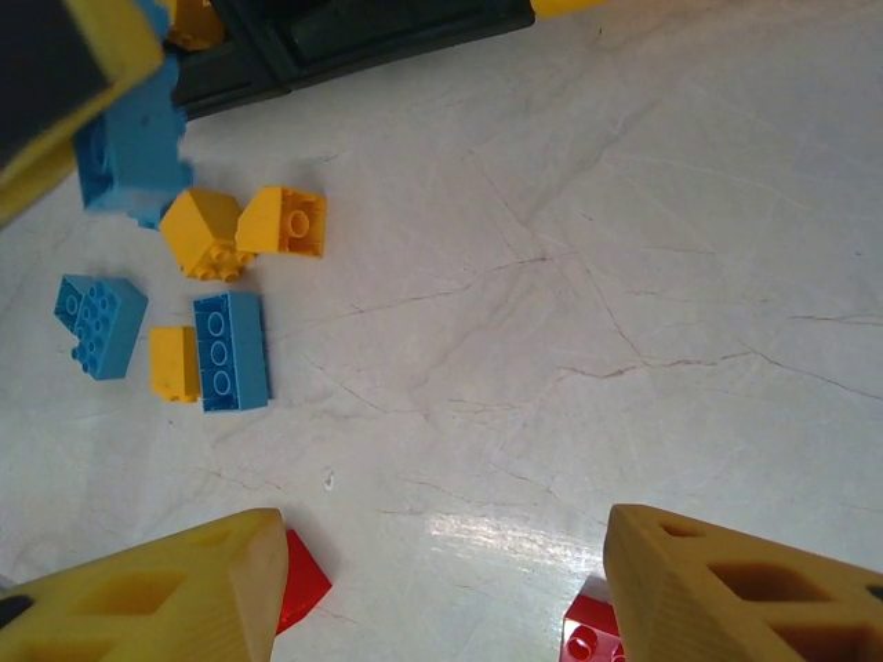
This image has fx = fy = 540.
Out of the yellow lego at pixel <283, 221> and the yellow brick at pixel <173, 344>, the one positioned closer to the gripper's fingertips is the yellow lego.
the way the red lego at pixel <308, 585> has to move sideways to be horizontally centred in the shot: right.
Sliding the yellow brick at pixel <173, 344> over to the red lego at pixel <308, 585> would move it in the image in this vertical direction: down.
